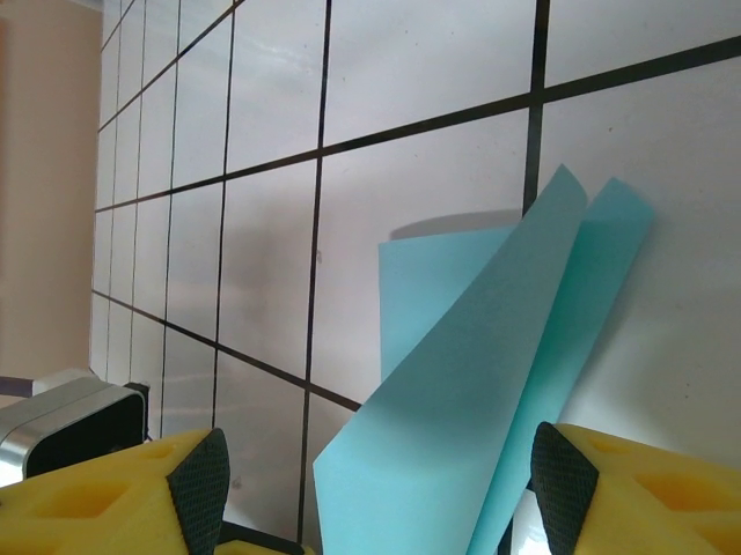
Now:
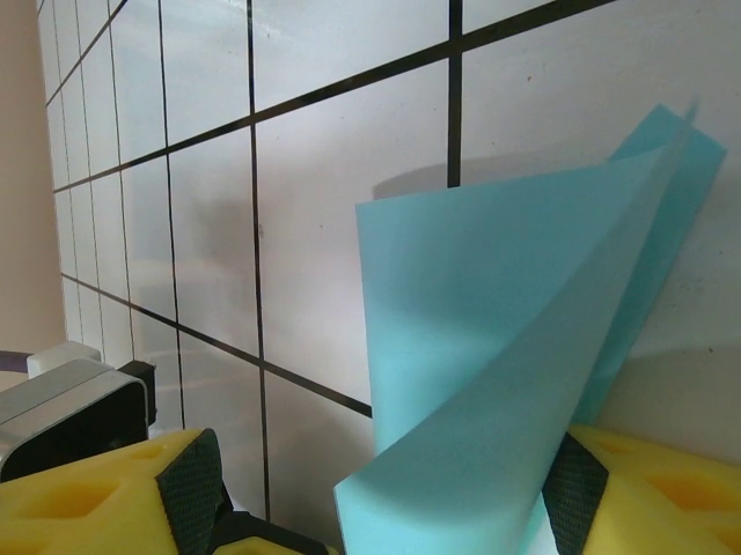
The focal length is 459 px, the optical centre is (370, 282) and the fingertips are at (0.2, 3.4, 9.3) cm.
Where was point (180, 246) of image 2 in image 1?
[226, 268]
